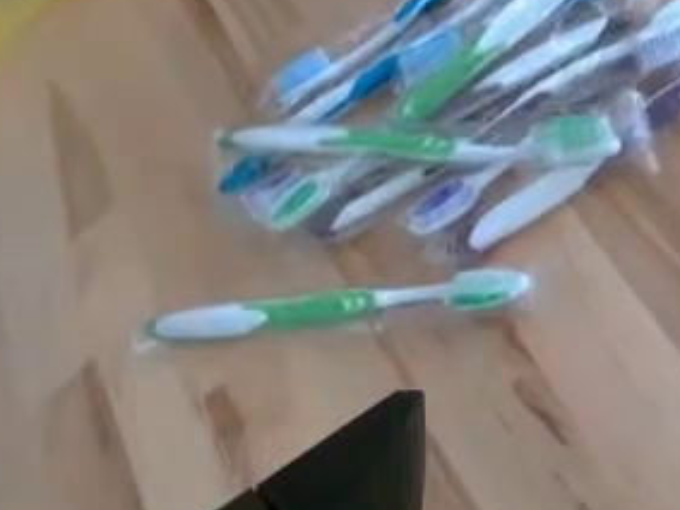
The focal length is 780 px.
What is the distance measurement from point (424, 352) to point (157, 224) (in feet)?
0.54

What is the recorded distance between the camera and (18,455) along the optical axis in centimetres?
40.1

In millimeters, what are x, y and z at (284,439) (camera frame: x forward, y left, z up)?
(324, 20, -74)

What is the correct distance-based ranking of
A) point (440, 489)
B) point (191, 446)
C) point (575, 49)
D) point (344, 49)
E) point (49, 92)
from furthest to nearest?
point (49, 92) > point (344, 49) > point (191, 446) > point (575, 49) > point (440, 489)

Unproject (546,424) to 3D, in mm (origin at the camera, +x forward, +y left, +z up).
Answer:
(266, -73, -60)

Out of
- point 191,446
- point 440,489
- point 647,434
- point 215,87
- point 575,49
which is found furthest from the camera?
point 215,87

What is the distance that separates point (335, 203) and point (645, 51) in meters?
0.14

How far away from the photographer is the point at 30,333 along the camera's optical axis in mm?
427

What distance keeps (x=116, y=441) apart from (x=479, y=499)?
176mm

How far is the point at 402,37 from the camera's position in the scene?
365 mm

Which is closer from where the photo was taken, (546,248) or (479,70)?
(546,248)

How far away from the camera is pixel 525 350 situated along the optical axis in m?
0.28

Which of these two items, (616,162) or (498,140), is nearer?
(616,162)

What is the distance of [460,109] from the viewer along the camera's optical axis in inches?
12.95

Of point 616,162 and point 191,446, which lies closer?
point 616,162

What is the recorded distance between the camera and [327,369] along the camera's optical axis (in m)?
0.32

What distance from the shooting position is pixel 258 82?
1.327 ft

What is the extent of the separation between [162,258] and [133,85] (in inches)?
4.43

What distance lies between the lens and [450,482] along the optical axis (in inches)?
10.97

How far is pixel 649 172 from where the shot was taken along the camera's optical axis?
10.90 inches

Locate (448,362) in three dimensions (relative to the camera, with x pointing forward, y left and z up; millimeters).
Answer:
(296, -42, -41)

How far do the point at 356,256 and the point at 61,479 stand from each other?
0.17m

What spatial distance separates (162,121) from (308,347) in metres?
0.16
